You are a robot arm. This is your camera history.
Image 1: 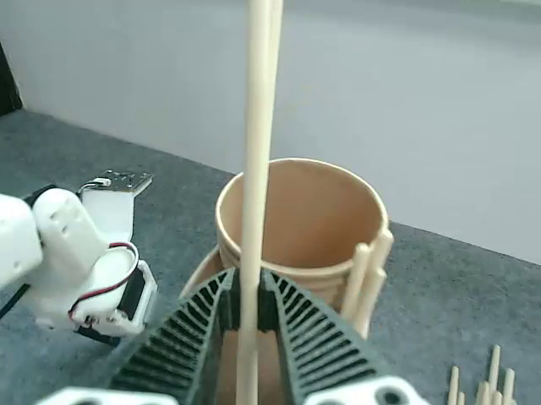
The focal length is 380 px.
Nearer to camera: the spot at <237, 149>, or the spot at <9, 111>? The spot at <237, 149>
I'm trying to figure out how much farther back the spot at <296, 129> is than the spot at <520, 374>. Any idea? About 137mm
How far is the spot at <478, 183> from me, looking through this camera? About 380mm
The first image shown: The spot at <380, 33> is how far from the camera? About 346mm
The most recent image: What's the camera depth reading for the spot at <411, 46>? About 340mm
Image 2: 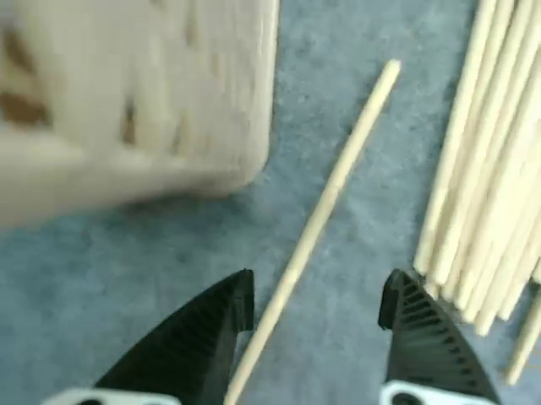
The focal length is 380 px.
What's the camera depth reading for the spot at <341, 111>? About 145mm
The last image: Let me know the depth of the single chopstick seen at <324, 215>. About 150mm
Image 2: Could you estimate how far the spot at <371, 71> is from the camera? About 143mm
